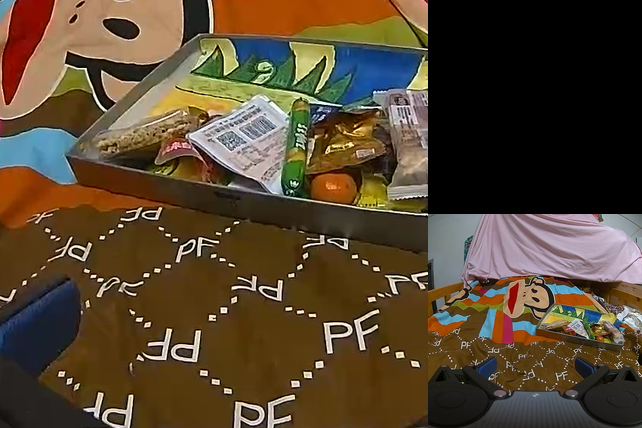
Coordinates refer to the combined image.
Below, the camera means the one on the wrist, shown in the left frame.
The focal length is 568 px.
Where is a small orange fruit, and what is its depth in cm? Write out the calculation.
Position in the image: (332, 186)
Endpoints: (310, 188), (357, 188)
Size in pixels = 357 - 310 = 47 px
Physical size: about 3.4 cm
Depth = focal length * physical size / size in pixels = 568 * 3.4 / 47 = 41.1 cm
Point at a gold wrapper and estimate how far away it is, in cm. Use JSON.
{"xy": [343, 141], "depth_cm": 44.5}
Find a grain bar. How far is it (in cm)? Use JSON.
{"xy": [147, 134], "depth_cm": 47.3}
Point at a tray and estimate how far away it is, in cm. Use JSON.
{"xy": [257, 209], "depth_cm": 41.1}
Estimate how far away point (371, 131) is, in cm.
44.9
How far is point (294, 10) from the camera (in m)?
0.66
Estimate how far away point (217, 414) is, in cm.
25.2
